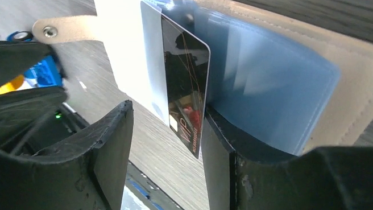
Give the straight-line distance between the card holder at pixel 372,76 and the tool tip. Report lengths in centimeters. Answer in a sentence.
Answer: The separation between the fingertips and the card holder at pixel 372,76 measures 10.0 cm.
